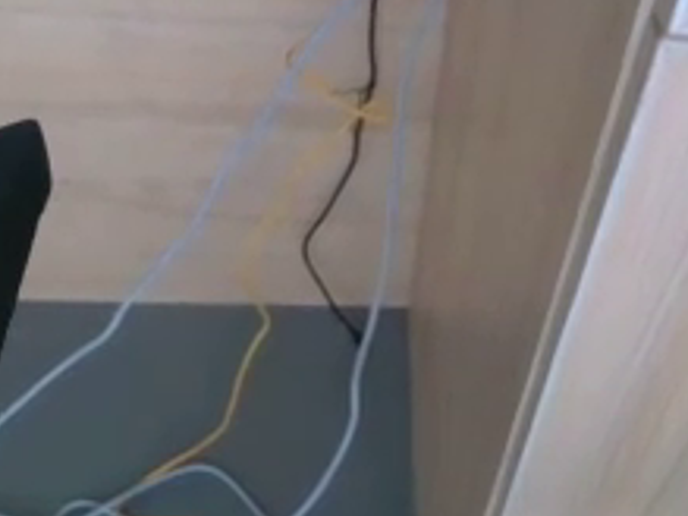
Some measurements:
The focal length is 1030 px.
> How far off is the spot at (428, 180) from whoever took this picture? I need it in meters. Digits only.
1.079
> depth from camera for the spot at (614, 42)
I need it in meters. Digits only.
0.444
> Which one's nearer, the spot at (287, 228) or the spot at (582, 228)?
spot at (582, 228)
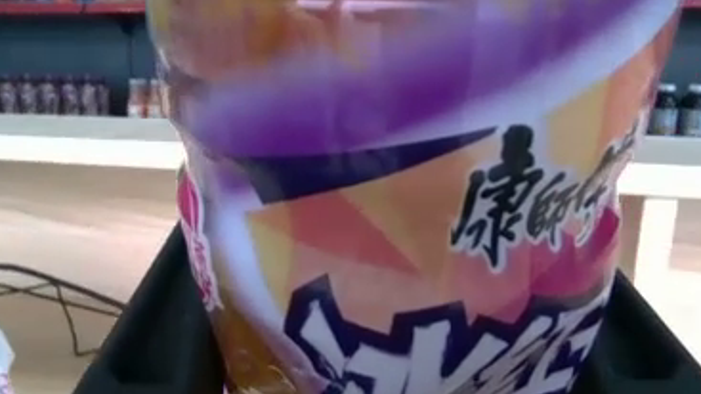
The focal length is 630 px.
> How far off is the spot at (375, 366) from whoever took this picture? I need it in meters. Digits only.
0.074
> depth from camera for the spot at (44, 347)
I need it in meters. Digits only.
0.511
> Which one's nearer, the spot at (48, 92) or the spot at (640, 228)?
spot at (640, 228)
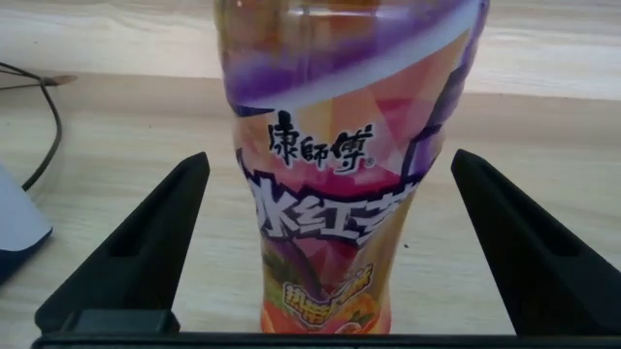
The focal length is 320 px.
> How far off is the spot at (259, 322) from whoever took this picture? I need it in meters. Digits only.
0.183
> depth from camera for the spot at (549, 110)
I need it in meters. Digits only.
0.377
> Which one's nearer, the spot at (141, 146) or the spot at (575, 226)?
spot at (575, 226)
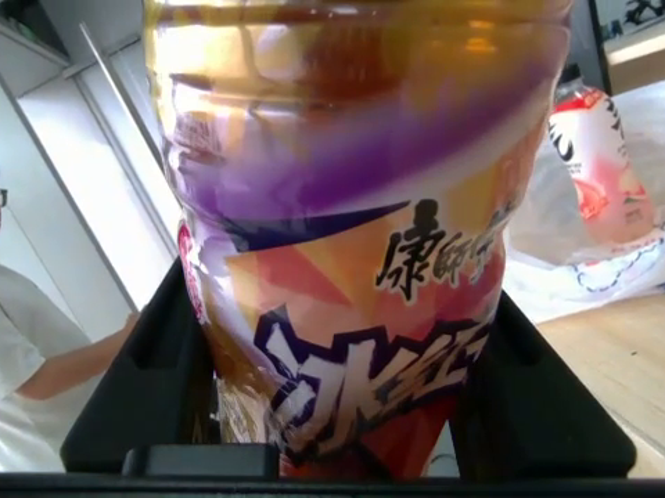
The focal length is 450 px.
> How far off is the spot at (4, 454) from whoever took this picture? I need it in meters. Digits only.
0.903
> depth from camera for the spot at (660, 132)
I need it in meters. Digits only.
0.565
> Which one's nearer, the spot at (588, 180) or the spot at (534, 220)?
spot at (588, 180)
